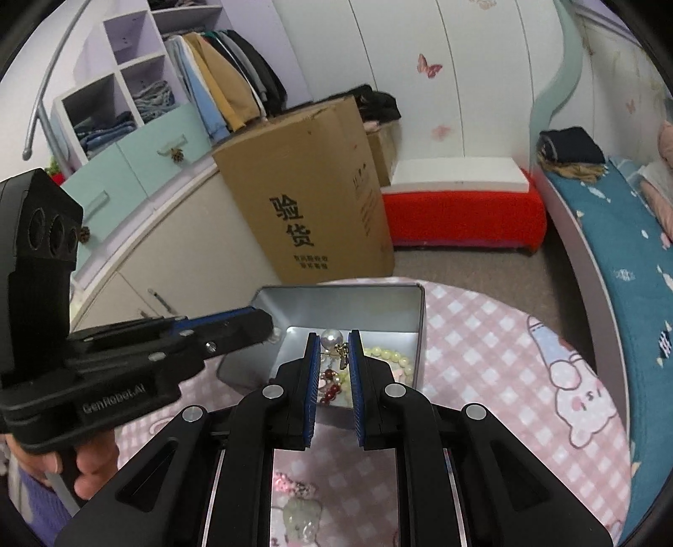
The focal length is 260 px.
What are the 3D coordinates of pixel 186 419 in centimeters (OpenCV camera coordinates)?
(-4.4, 4.2, 6.1)

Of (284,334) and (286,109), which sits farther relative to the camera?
(286,109)

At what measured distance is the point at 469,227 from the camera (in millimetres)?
1048

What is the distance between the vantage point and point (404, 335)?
223 mm

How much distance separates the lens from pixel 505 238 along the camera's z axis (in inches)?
39.83

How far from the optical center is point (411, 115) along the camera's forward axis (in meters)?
1.071

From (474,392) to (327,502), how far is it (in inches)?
5.59

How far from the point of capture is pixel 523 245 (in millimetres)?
995

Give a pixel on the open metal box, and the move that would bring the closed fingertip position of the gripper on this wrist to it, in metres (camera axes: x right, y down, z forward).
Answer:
(349, 303), offset (0.013, -0.017, 0.083)

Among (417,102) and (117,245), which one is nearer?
(117,245)

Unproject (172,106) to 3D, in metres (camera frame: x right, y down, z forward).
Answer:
(-0.640, -0.696, 0.723)

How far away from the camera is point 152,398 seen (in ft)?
0.197

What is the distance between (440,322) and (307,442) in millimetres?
190

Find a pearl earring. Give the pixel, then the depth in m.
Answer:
(330, 338), 0.131 m

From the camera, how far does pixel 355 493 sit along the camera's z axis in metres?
0.143

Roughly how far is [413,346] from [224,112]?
3.354 ft

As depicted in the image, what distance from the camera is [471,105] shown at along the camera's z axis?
35.83 inches

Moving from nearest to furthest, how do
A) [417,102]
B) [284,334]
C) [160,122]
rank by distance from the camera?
[284,334], [160,122], [417,102]

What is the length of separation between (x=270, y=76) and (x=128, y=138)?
0.748 m
